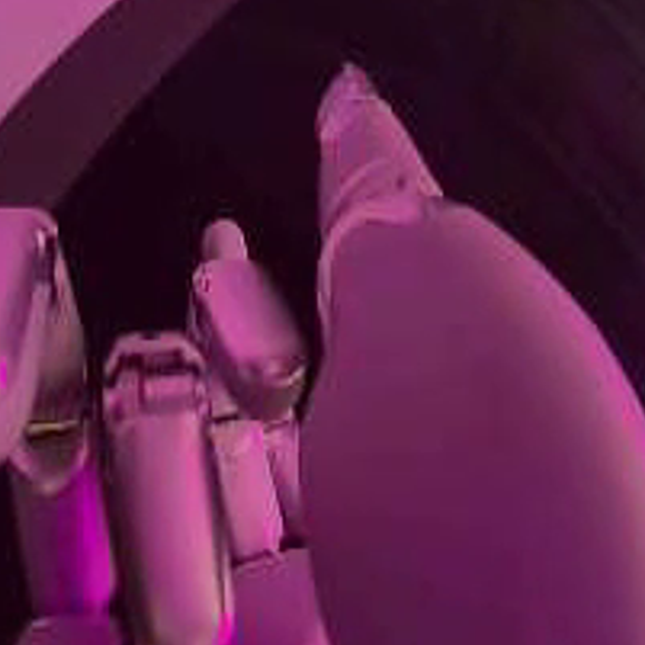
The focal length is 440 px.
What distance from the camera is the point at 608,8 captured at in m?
1.155

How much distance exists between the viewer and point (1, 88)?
177mm

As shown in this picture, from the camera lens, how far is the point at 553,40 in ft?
3.258

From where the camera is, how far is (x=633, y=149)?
1.000m

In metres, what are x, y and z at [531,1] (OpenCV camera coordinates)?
(0.591, -0.735, 1.006)

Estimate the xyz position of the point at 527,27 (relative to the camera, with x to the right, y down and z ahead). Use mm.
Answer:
(548, -636, 969)

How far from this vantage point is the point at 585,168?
91.6cm

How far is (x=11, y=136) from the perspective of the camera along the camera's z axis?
210 millimetres

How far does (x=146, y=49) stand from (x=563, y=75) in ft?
3.582

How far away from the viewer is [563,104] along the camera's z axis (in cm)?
94.1

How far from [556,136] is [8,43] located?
41.99 inches

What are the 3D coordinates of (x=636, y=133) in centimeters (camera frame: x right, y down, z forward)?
(93.6, -44.5, 102.3)

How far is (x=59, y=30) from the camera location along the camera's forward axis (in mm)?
195

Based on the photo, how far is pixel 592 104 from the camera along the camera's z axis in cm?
98.1
